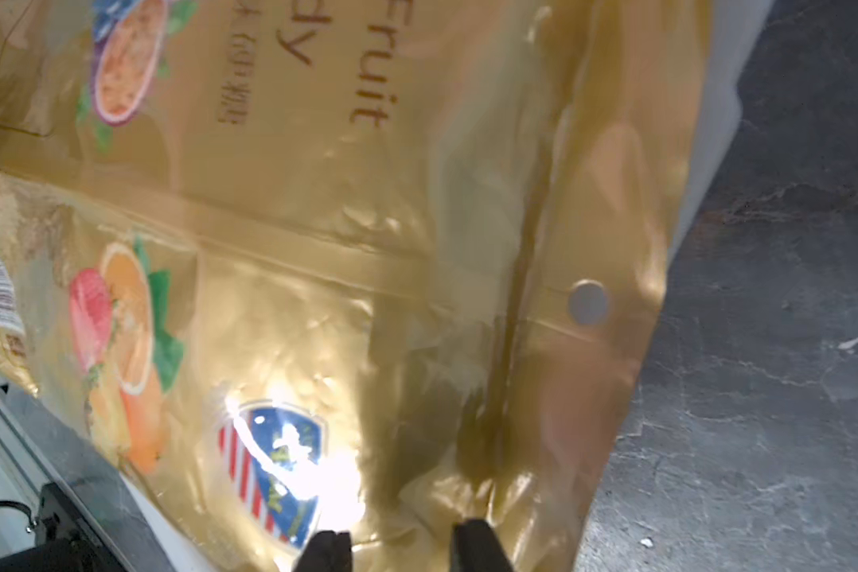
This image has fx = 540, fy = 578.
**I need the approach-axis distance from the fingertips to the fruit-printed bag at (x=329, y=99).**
46 millimeters.

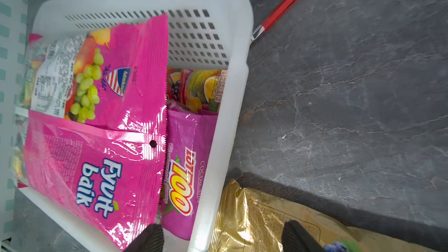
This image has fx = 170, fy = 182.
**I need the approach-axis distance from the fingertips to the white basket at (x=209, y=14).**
130 millimeters.

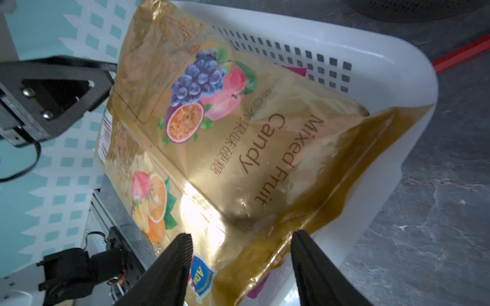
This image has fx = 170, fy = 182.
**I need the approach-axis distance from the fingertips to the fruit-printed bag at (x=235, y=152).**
34 millimeters.

